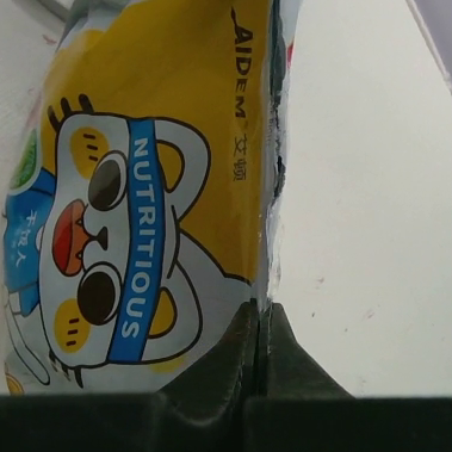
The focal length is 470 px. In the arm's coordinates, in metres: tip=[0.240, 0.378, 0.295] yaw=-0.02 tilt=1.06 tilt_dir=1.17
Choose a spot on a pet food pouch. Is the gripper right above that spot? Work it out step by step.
Pet food pouch: pixel (144, 187)
Going straight down, the gripper lands at: (206, 307)
Error right in the picture ≈ -0.019 m
Error up in the picture ≈ 0.049 m
Picture right, in the arm's axes = (cos(yaw), sin(yaw)) = (cos(-0.02), sin(-0.02)) = (1.000, -0.020)
Picture up, in the arm's axes = (-sin(yaw), cos(yaw)) = (0.020, 1.000)
Move = error right * picture right + error up * picture up = -0.019 * (1.000, -0.020) + 0.049 * (0.020, 1.000) = (-0.018, 0.049) m
New position = tip + move = (0.240, 0.378) + (-0.018, 0.049) = (0.222, 0.427) m
Length of the move = sqrt((-0.018)^2 + 0.049^2) = 0.052 m
Lined up (within 0.02 m)? 0.052 >= 0.02, so no
